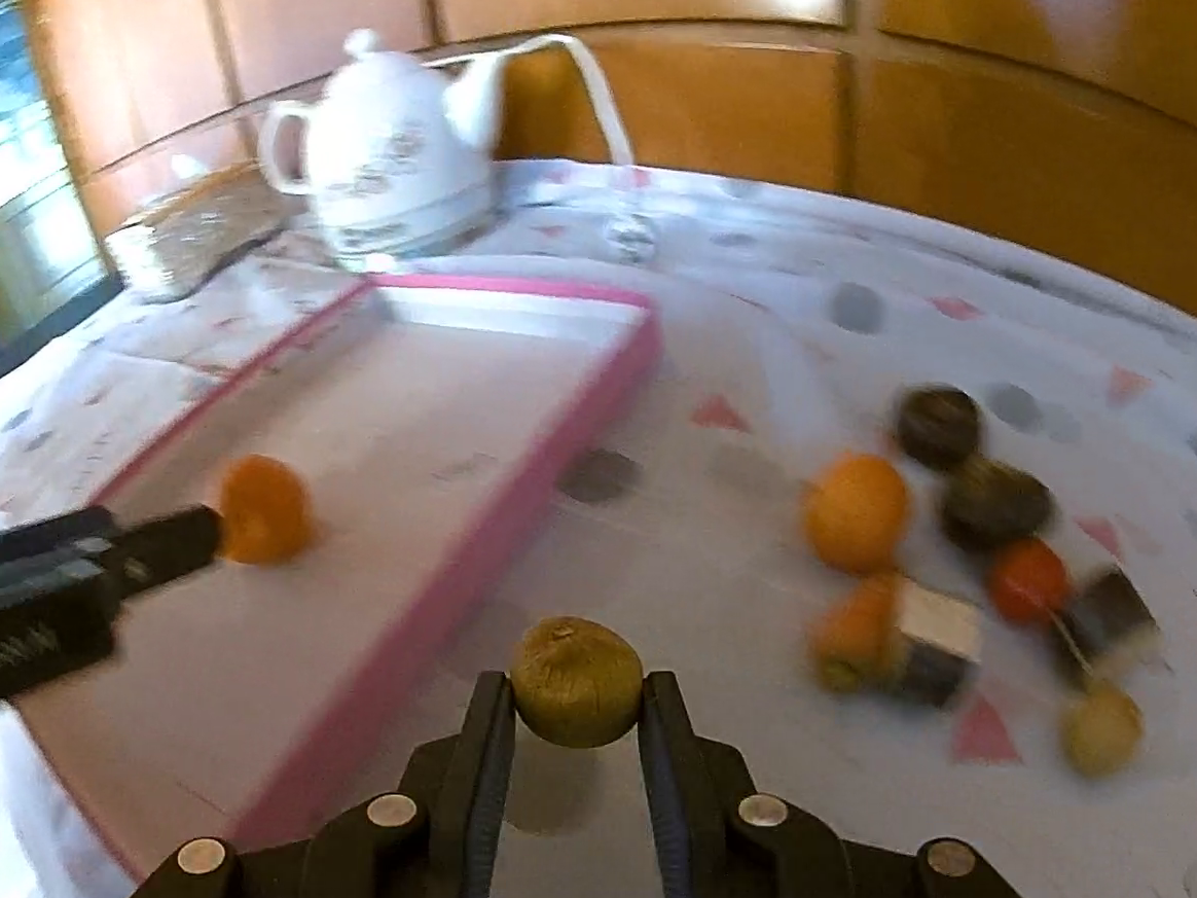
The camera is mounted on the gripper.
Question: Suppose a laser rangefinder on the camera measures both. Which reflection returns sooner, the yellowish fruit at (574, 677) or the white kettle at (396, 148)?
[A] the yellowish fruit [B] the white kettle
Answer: [A] the yellowish fruit

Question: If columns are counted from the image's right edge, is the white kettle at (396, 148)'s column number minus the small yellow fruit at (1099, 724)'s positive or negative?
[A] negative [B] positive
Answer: [B] positive

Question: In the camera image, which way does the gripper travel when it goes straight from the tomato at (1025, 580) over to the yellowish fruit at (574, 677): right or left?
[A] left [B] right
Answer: [A] left

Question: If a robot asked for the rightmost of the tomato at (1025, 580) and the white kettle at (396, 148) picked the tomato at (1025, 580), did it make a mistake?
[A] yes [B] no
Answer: [B] no

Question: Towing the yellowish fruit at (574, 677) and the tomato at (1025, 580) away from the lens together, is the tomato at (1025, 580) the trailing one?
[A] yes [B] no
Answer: [B] no

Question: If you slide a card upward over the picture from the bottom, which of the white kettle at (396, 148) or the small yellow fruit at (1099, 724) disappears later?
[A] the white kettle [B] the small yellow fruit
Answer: [A] the white kettle

